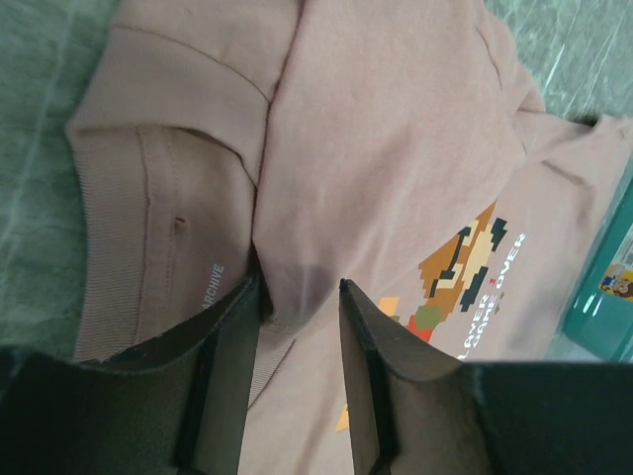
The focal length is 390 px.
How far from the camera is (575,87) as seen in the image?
1.057 feet

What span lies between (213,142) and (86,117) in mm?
38

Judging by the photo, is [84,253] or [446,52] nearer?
[84,253]

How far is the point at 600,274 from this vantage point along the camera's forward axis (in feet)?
1.918

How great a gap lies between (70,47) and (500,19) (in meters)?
0.219

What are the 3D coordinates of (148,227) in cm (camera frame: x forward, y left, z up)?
(12.4, 5.3, 0.4)

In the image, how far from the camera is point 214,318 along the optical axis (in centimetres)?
9.9

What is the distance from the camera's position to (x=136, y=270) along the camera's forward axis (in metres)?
0.126

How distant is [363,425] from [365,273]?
0.381 feet

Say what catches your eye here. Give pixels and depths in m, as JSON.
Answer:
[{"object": "ribbed collar", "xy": [110, 248], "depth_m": 0.118}]

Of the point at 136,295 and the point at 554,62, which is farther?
the point at 554,62

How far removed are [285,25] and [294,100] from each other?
0.025m

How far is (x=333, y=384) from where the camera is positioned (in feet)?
0.744

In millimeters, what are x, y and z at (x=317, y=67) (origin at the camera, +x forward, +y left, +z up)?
(144, -1, 64)

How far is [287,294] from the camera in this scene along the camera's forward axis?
0.531ft

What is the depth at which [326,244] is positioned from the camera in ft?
0.556

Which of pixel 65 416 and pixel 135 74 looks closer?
pixel 65 416

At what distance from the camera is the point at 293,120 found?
0.474 feet
